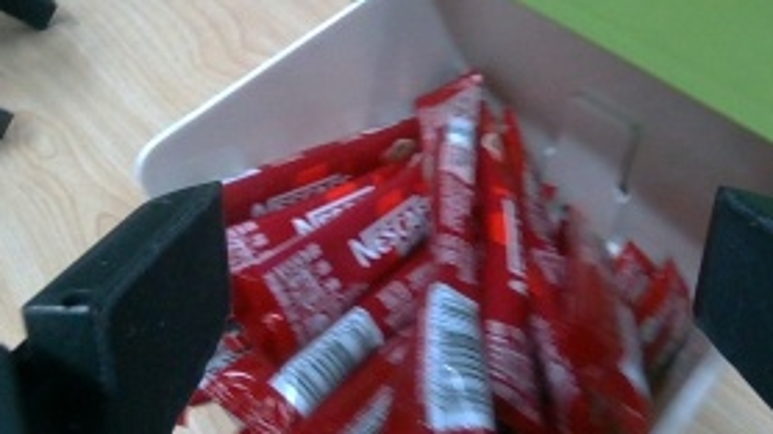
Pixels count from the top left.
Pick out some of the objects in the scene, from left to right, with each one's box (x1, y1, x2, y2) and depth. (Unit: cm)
- red coffee stick packet: [189, 331, 250, 406]; 16.3 cm
- red coffee stick packet: [222, 117, 420, 225]; 18.6 cm
- red coffee stick packet: [225, 164, 400, 275]; 17.0 cm
- red coffee stick packet: [234, 164, 431, 362]; 15.4 cm
- red coffee stick packet: [414, 72, 484, 172]; 20.7 cm

